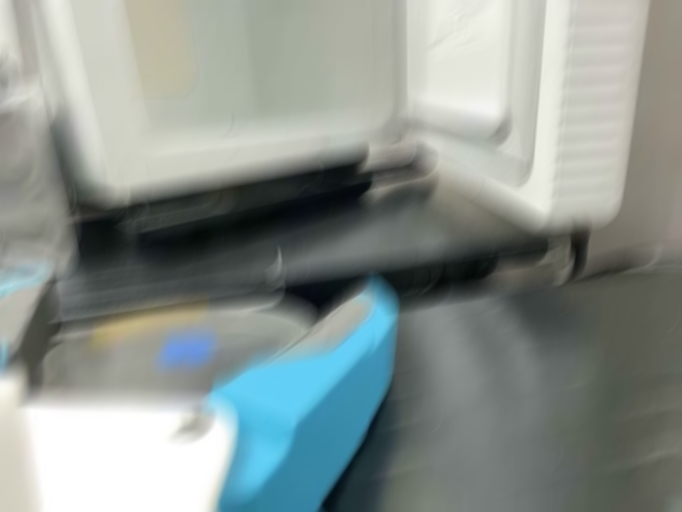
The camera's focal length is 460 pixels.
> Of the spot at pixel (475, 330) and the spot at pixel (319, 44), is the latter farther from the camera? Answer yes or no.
yes
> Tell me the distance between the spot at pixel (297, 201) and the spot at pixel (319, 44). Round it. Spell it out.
twenty-seven centimetres
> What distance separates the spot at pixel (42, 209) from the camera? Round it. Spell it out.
thirty-one centimetres
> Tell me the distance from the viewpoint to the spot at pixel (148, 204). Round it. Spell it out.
thirty-six centimetres
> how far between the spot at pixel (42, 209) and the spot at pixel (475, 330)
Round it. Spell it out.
twenty-eight centimetres
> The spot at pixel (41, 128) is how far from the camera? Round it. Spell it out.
twenty-nine centimetres
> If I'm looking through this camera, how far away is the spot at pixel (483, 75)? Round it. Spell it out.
thirty centimetres
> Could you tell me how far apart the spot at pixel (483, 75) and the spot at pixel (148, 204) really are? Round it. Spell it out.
twenty-six centimetres
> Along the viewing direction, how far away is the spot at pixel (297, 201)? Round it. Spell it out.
thirty-nine centimetres
